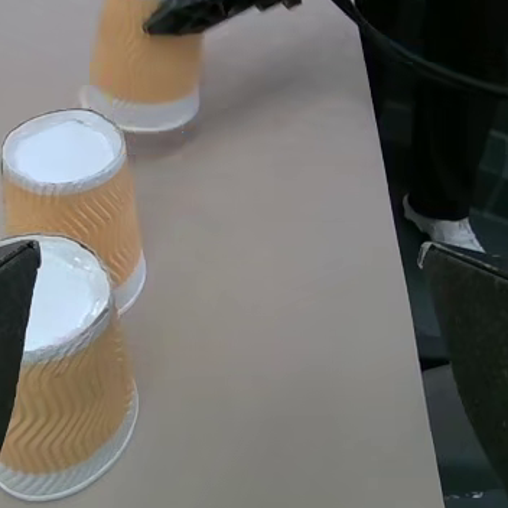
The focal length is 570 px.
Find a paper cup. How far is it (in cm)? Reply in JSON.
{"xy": [68, 184], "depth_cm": 22.3}
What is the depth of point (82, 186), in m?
0.226
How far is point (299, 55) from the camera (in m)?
0.457
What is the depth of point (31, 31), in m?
0.461
